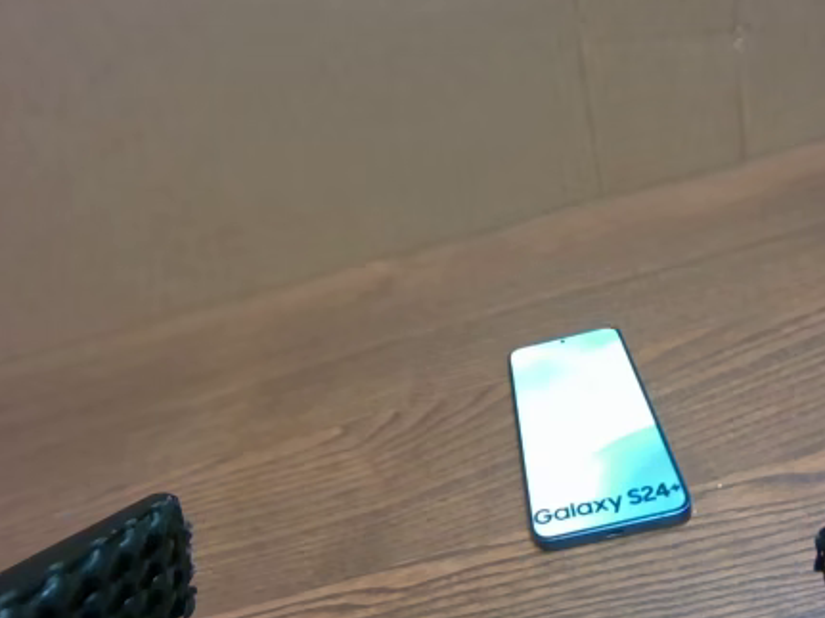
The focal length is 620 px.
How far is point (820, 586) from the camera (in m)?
0.246
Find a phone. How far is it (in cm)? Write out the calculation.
Position in the image: (605, 481)
Opposite edges: (522, 451), (657, 422)
Span in the image = √((657 − 522)² + (451 − 422)²) = 138 px
True span ≈ 7.4 cm
Distance from the camera = focal length × true span / span in the image = 620 × 7.4 / 138 = 33.2 cm
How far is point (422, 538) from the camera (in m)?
0.314
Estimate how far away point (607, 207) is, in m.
0.602
